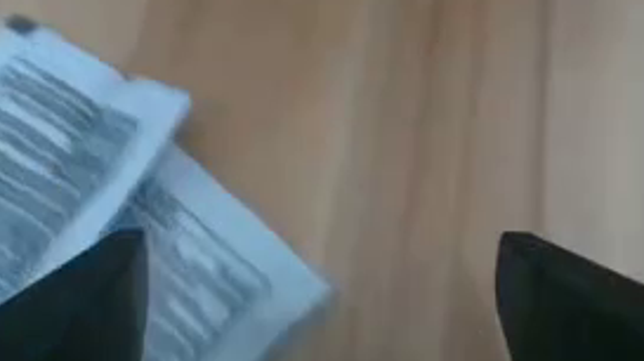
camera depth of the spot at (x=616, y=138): 13 cm
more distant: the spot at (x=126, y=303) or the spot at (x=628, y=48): The spot at (x=628, y=48)
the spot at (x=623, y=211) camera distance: 13 cm
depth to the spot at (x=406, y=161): 13 cm
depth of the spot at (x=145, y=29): 14 cm
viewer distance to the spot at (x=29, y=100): 13 cm
